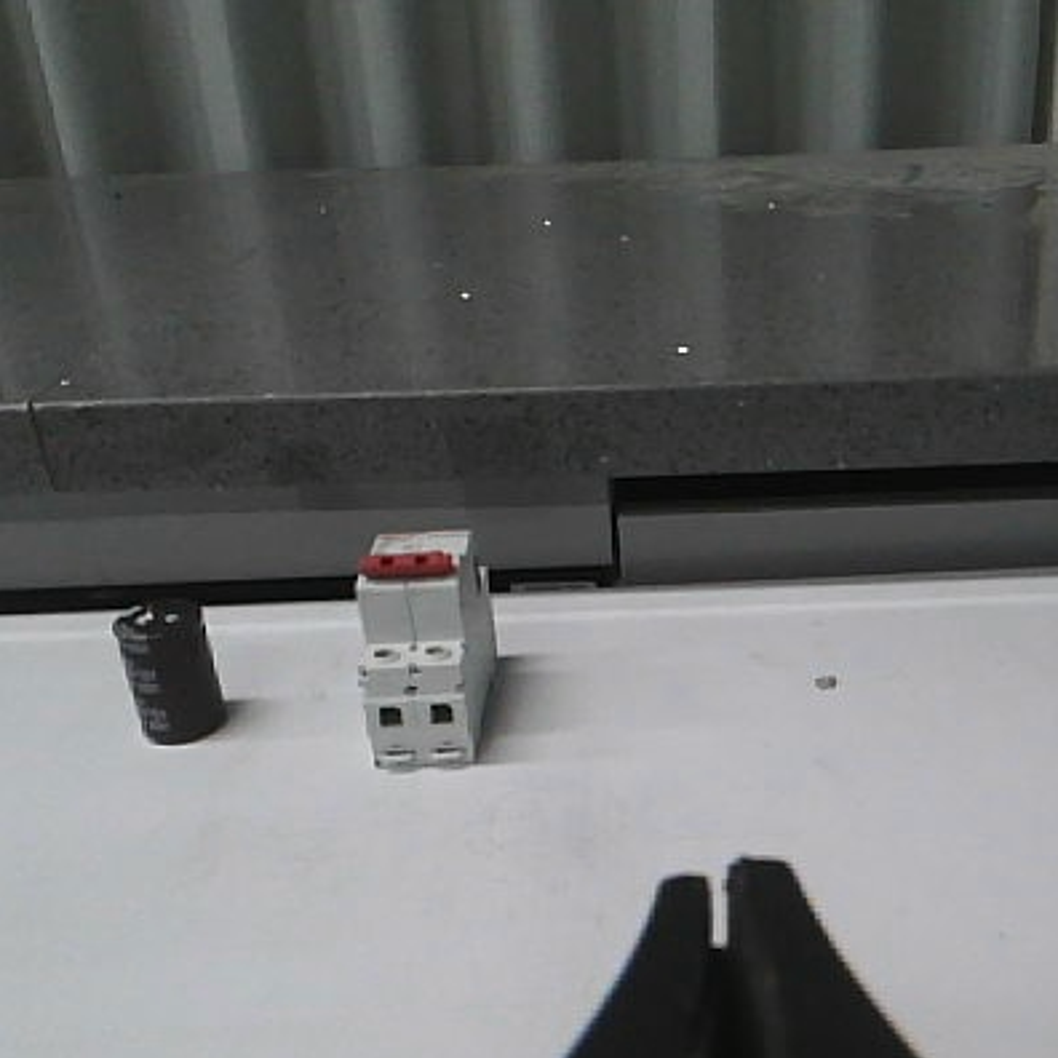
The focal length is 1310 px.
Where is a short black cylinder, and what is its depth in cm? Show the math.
Location: (166, 647)
Opposite edges: (152, 601), (187, 741)
Size in the image = √((187 − 152)² + (741 − 601)²) = 144 px
True size ≈ 5.3 cm
Depth = focal length × true size ÷ size in the image = 1310 × 5.3 ÷ 144 = 48.2 cm
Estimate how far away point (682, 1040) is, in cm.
8.4
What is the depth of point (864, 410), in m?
0.539
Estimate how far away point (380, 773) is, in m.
0.464
